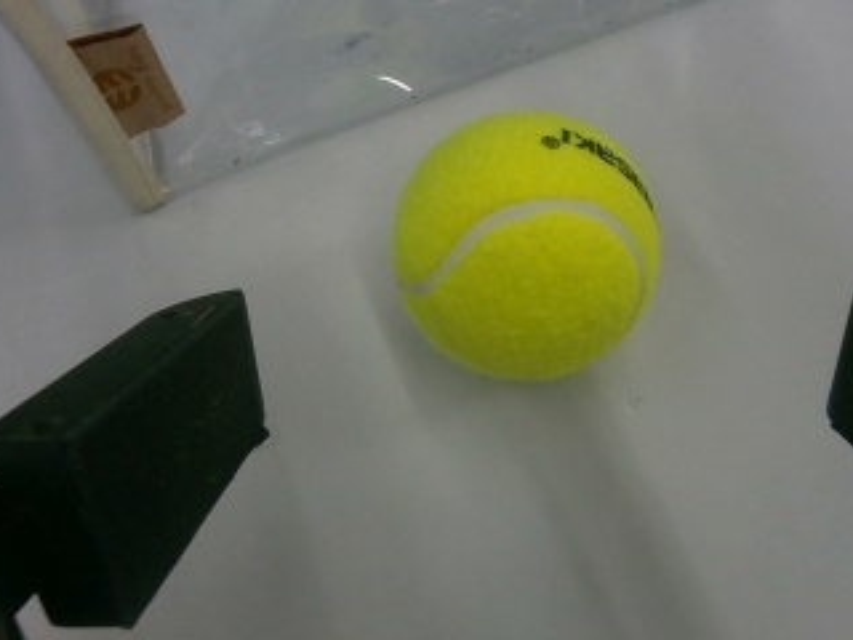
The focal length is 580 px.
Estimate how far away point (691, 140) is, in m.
0.20
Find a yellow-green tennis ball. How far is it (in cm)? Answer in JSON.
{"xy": [526, 222], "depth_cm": 11.8}
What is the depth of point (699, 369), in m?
0.17
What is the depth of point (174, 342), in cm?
7.1
